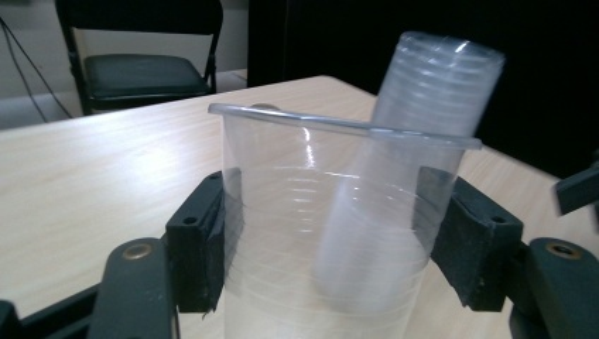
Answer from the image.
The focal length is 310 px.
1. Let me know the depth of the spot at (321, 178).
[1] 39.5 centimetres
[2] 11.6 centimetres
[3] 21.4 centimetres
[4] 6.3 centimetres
[4]
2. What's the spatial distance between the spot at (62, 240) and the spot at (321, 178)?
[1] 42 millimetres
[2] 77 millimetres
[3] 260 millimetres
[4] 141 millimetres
[3]
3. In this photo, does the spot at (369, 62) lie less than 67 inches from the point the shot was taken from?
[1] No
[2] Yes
[2]
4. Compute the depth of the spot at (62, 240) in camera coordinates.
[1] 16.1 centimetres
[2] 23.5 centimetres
[2]
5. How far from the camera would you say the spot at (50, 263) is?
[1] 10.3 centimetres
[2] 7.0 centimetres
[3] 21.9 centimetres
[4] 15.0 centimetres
[3]
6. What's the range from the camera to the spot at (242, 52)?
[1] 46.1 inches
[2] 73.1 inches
[2]
